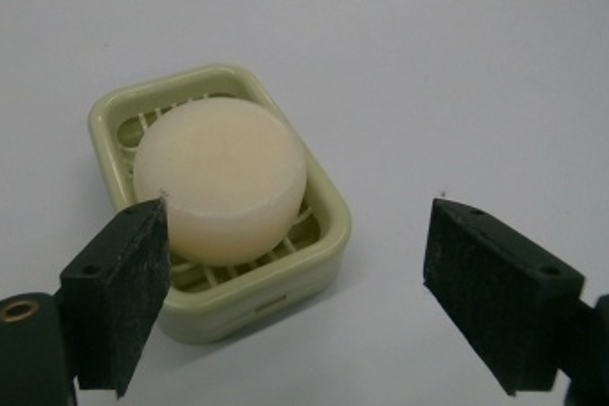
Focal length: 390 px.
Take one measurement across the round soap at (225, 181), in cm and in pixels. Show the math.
True size: about 6.8 cm
Endpoints: (176, 107), (271, 248)
Size in pixels = sqrt((271 - 176)^2 + (248 - 107)^2) = 170 px
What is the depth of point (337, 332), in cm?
15.9
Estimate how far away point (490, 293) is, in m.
0.076
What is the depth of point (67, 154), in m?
0.208
